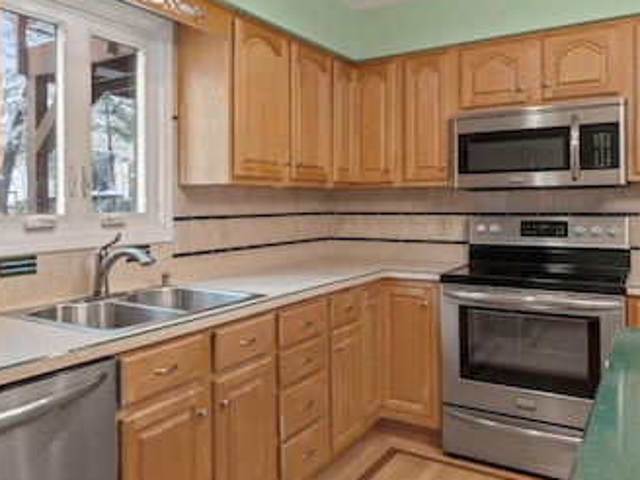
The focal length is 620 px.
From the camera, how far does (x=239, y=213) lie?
3110mm

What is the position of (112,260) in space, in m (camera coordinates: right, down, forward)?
(-0.76, 0.08, 2.16)

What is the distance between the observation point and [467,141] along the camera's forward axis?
333 centimetres

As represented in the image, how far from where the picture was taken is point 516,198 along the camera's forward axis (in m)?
3.56

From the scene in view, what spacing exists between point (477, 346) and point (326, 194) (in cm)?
138

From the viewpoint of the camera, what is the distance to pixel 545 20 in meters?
3.21

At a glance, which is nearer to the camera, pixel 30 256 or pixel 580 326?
pixel 30 256

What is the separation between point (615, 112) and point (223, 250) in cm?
188

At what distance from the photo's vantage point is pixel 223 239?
2986 mm

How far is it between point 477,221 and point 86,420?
2.61 metres

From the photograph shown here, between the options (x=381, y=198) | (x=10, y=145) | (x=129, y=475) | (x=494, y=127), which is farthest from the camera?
(x=381, y=198)

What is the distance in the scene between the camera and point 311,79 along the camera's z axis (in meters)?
3.22

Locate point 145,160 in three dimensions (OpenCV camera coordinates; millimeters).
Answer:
(-748, -339, 2545)

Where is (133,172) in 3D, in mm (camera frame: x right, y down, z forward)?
(-791, -285, 2514)

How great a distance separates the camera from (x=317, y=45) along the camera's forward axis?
3233mm

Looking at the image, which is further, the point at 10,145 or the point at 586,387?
the point at 586,387

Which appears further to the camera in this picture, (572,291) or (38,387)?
(572,291)

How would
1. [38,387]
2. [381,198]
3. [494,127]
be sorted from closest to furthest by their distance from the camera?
[38,387] < [494,127] < [381,198]

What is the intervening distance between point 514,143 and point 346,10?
3.88 feet

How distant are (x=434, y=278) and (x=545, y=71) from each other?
114 centimetres

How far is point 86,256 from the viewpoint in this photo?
7.22ft

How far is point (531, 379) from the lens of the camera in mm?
3019

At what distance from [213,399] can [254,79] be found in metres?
1.44
